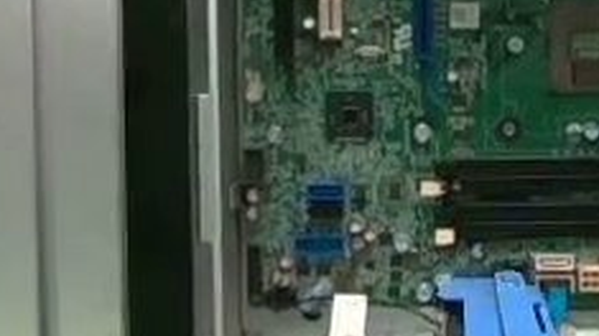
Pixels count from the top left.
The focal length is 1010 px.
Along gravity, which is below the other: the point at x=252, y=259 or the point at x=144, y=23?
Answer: It's the point at x=252, y=259.
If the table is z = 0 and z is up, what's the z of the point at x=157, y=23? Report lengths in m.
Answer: It's 0.171 m up.
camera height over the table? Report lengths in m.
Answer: It's 0.468 m up.
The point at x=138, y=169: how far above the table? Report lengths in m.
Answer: Its height is 0.172 m.
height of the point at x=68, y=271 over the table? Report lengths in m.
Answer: Its height is 0.000 m.
